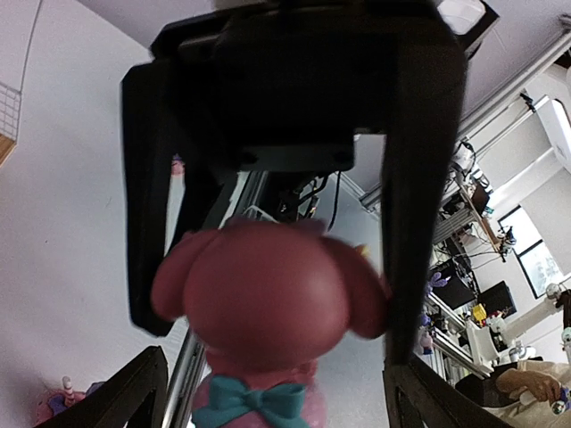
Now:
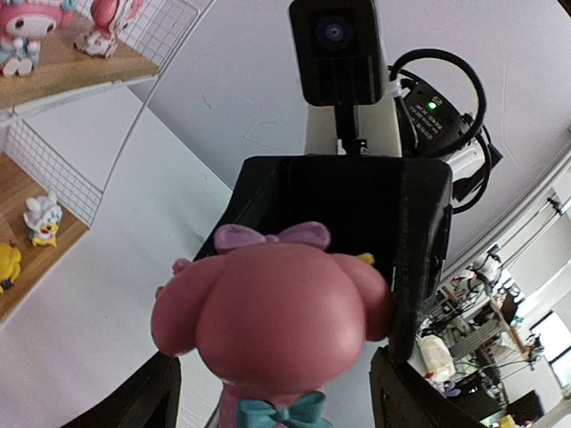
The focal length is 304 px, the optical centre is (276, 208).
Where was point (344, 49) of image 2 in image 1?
moved
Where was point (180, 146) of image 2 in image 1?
[121, 37]
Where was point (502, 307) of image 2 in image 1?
[473, 197]
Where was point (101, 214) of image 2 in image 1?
[30, 123]
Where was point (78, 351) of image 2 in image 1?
[18, 293]
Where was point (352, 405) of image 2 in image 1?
hidden
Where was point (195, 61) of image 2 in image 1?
out of view
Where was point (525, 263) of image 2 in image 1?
[494, 156]
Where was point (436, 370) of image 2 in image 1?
hidden
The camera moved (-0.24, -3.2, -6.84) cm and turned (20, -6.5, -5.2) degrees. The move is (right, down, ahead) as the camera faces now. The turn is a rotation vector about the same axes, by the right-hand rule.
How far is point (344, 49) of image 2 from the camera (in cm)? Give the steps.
Same point in image 1: it moved, so can't triangulate
Depth ≈ 11.0 cm
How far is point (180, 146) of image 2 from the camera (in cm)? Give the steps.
Same point in image 1: (121, 37)
Lens distortion: too large to triangulate
Depth ≈ 72.2 cm
